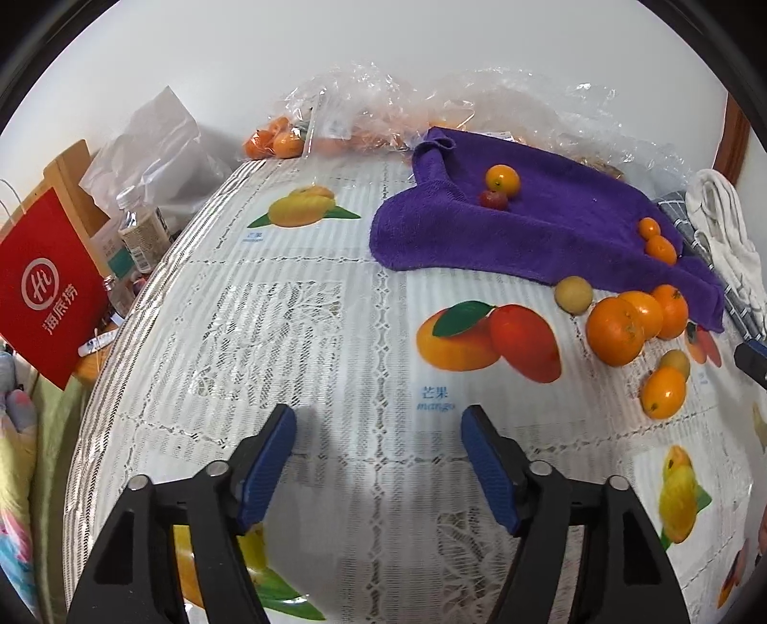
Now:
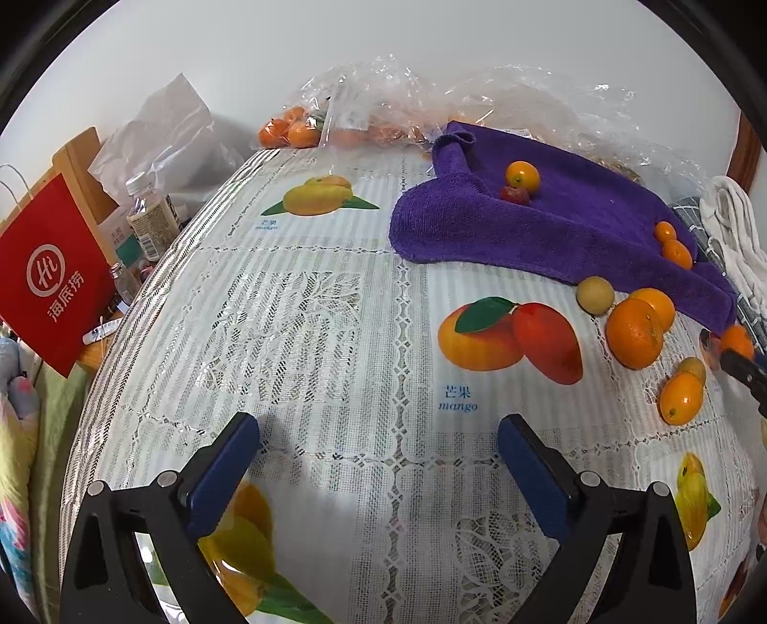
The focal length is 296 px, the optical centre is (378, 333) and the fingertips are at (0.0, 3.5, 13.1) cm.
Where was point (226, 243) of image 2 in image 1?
[214, 256]
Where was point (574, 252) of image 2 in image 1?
[551, 253]
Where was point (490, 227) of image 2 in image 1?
[465, 232]
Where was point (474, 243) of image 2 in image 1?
[450, 248]
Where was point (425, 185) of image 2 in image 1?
[403, 194]
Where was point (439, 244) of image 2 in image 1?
[416, 251]
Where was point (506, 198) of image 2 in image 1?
[484, 203]
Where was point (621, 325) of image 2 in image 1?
[599, 322]
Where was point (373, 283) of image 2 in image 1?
[353, 291]
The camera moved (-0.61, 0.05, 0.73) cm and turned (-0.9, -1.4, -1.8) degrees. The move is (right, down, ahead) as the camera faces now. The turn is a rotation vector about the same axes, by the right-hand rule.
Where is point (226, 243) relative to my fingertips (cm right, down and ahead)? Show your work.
In image 1: (214, 256)
Lens distortion: too large to triangulate
Estimated depth ≈ 18.1 cm
Right of the camera ≈ -10.8 cm
Down from the camera ≈ -6.3 cm
From the fingertips = (right, down, depth) − fingertips = (-10.8, -6.3, 18.1) − (0.0, 3.5, 13.1) = (-10.8, -9.8, 5.0) cm
Between the fingers? no
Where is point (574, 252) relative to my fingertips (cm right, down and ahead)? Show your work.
In image 1: (551, 253)
Lens distortion: too large to triangulate
Estimated depth ≈ 14.8 cm
Right of the camera ≈ 12.0 cm
Down from the camera ≈ -5.0 cm
From the fingertips = (right, down, depth) − fingertips = (12.0, -5.0, 14.8) − (0.0, 3.5, 13.1) = (12.0, -8.5, 1.7) cm
Between the fingers? no
